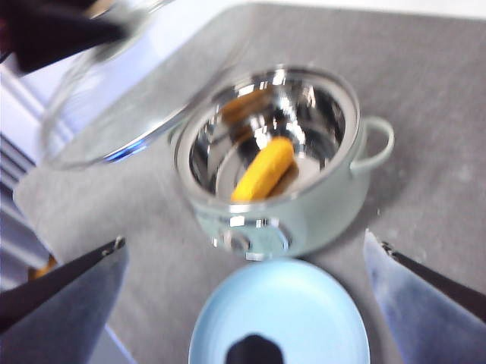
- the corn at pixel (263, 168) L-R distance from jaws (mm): right: 20
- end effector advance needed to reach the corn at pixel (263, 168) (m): 0.312
